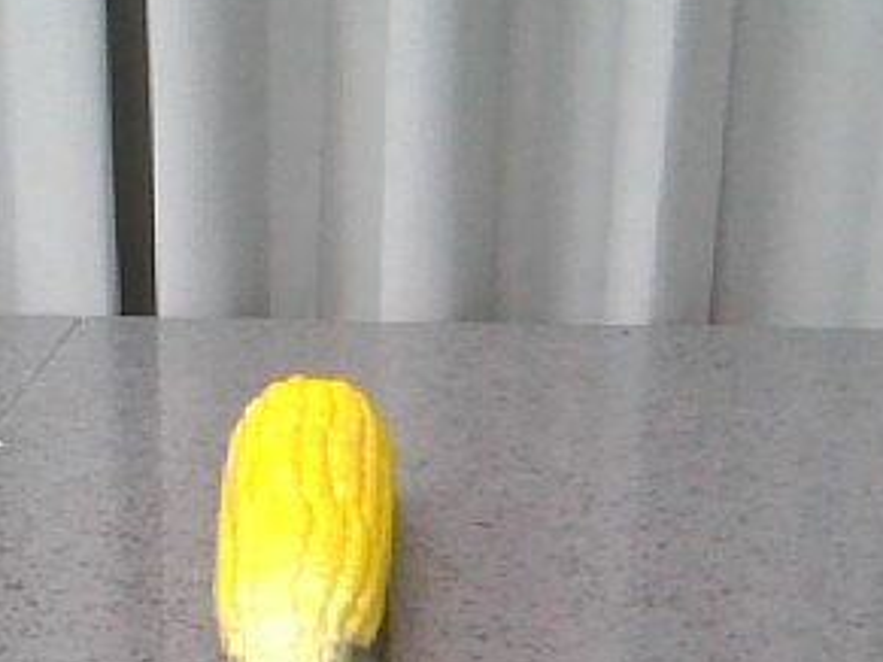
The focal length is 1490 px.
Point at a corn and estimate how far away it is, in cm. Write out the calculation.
Pixel: (314, 466)
Edge pixels: (219, 543), (392, 543)
Size in the image = 392 - 219 = 173 px
Real size ≈ 4.6 cm
Distance = focal length * real size / size in the image = 1490 * 4.6 / 173 = 39.6 cm
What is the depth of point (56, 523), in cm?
48.7
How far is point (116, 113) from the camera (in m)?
0.743
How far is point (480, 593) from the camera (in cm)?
43.8
